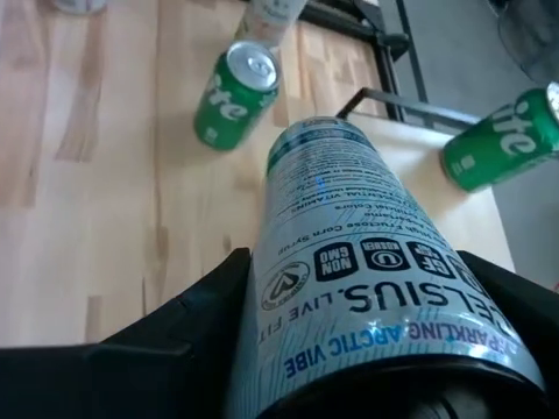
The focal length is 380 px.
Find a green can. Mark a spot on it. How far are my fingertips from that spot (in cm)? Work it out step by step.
Where the fingertips would meet: pixel (368, 269), depth ≈ 10.9 cm
Green can: pixel (535, 127), depth ≈ 32.3 cm
Ahead = object depth - fingertip depth = 32.3 - 10.9 = 21.4 cm
Right of the fingertips ≈ 16.4 cm
Down from the fingertips ≈ -8.6 cm
Total distance = √(ahead² + right² + down²) = √(21.4² + 16.4² + (-8.6)²) = 28.3 cm
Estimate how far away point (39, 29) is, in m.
0.385
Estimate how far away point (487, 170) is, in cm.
37.0
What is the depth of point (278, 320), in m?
0.065
